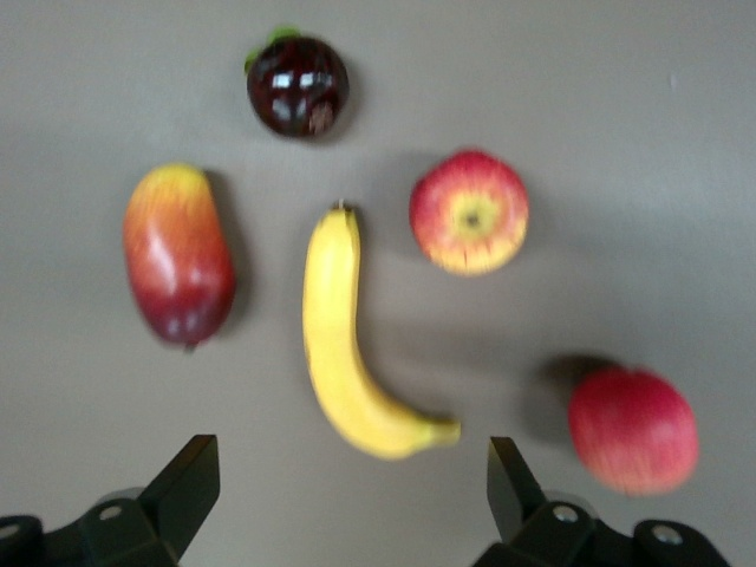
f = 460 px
Q1. length the oblong red-yellow mango seen at (x=178, y=253) please
A. 8 in
B. 4 in
A1. B

Q2. distance from camera to the oblong red-yellow mango seen at (x=178, y=253)?
A. 3 in
B. 6 in
C. 11 in
A2. C

Q3. Would you say the oblong red-yellow mango seen at (x=178, y=253) is wider than 2 in?
A. Yes
B. No
A3. A

